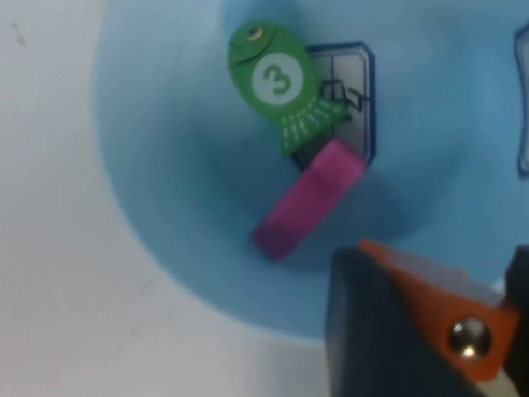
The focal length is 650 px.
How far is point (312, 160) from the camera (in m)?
0.197
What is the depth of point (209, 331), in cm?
22.1
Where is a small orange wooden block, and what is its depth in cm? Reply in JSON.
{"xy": [443, 307], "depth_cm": 10.5}
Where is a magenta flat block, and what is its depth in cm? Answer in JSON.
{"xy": [308, 198], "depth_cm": 19.1}
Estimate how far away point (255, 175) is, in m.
0.207
